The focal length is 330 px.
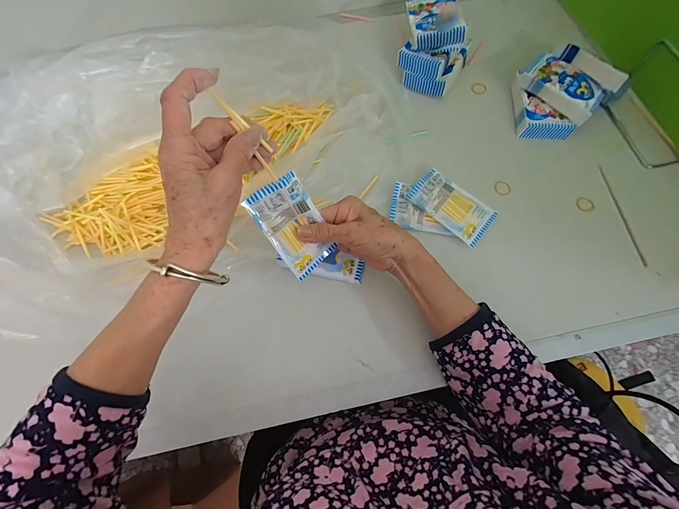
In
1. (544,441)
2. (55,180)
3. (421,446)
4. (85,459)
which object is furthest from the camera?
(55,180)

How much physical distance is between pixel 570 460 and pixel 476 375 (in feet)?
0.295

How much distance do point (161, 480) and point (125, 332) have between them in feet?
1.557

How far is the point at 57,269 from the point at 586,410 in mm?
538

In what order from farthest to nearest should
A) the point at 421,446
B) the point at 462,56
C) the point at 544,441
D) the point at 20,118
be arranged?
the point at 462,56
the point at 20,118
the point at 421,446
the point at 544,441

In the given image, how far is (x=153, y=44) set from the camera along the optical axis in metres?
0.414

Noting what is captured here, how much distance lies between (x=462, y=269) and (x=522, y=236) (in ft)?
0.426

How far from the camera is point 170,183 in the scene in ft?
0.778

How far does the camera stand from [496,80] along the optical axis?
1.652 feet

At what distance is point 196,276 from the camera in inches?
9.86

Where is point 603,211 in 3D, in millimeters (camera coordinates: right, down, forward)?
(336, -54, 415)

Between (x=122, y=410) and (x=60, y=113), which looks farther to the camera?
(x=60, y=113)

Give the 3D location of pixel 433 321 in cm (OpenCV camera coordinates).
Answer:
(9.9, 7.1, 34.2)

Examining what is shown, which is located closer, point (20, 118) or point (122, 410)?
point (122, 410)

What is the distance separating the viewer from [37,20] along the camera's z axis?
0.477 m

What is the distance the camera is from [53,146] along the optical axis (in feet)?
1.315

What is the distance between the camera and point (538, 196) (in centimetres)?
46.1

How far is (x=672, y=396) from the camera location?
792 mm

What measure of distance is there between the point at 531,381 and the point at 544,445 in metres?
0.052

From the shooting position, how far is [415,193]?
1.388 ft

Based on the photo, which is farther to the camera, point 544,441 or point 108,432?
point 544,441

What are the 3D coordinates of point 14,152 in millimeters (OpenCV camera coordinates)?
(-368, -115, 367)

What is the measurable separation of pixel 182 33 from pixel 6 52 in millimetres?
275
